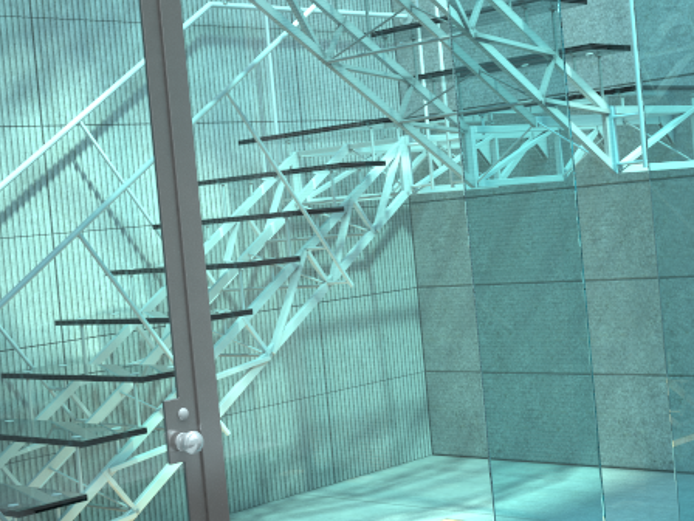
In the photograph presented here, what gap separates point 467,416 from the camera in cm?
380

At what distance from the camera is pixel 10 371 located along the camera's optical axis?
2831mm

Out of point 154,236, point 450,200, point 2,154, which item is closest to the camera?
point 2,154

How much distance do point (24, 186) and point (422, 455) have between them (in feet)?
4.44

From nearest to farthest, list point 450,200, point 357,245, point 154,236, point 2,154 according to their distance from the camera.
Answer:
1. point 2,154
2. point 154,236
3. point 357,245
4. point 450,200

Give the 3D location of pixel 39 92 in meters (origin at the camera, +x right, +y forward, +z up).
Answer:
(-0.64, 2.90, 0.35)

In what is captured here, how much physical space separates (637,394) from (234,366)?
1.67 m

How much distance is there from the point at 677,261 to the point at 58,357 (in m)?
2.28

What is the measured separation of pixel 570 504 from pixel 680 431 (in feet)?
3.19

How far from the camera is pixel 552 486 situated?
146 inches

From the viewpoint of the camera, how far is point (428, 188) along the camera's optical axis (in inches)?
147

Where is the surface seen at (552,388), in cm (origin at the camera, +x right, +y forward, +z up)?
(55, 367, -34)

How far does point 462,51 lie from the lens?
3793 millimetres

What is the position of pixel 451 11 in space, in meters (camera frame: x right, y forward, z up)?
(0.29, 3.81, 0.69)

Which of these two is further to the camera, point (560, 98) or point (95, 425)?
point (560, 98)

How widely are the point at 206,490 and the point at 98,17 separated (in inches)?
42.6

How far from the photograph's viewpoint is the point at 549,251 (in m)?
3.64

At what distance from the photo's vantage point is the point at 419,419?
144 inches

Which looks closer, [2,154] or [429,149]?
[2,154]

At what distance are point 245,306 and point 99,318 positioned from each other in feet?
1.32

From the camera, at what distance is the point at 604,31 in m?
4.35

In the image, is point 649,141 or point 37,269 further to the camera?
point 649,141

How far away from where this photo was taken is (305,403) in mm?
3384
